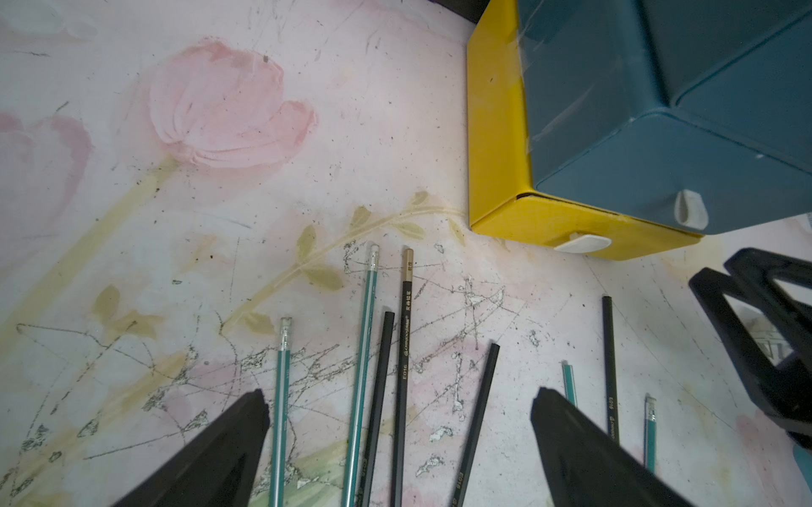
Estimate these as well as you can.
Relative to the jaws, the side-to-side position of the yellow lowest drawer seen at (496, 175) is 7.4 centimetres to the right.
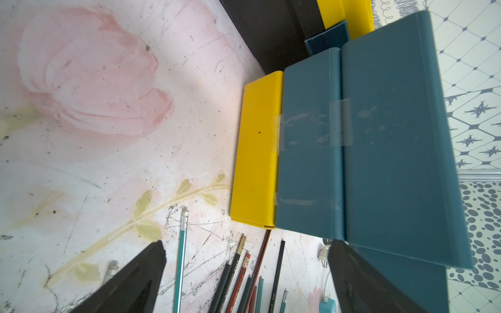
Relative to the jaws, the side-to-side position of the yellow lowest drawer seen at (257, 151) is 1.5 centimetres to the right.
